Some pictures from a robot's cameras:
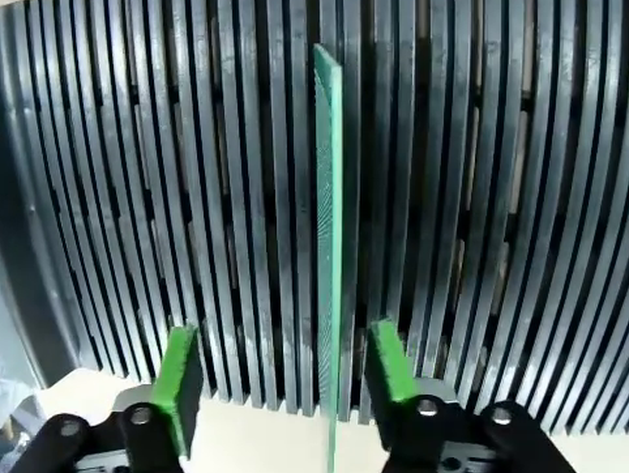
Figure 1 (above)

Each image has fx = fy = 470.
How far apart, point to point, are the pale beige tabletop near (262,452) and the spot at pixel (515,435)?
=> About 0.182 meters
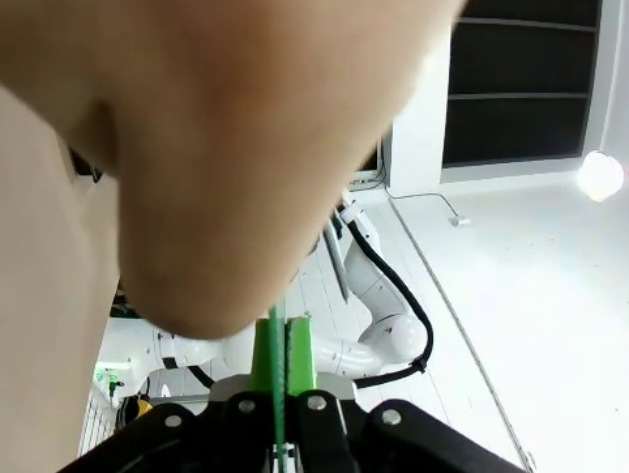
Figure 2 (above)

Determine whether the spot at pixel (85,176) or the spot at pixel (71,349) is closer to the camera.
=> The spot at pixel (71,349)
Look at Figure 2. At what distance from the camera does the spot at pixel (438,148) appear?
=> About 5.041 meters
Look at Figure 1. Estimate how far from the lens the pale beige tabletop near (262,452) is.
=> About 0.243 meters
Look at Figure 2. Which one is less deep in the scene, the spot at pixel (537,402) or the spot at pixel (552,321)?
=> The spot at pixel (537,402)
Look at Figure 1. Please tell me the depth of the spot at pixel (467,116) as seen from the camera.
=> About 0.135 meters
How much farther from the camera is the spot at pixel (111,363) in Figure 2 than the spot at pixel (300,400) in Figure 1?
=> 0.680 meters
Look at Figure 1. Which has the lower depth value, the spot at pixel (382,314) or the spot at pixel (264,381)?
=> The spot at pixel (382,314)
